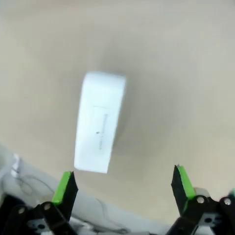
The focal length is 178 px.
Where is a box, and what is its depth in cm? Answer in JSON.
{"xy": [100, 121], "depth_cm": 21.5}
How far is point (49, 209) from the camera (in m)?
0.093
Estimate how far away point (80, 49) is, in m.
0.259
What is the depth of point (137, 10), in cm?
23.0
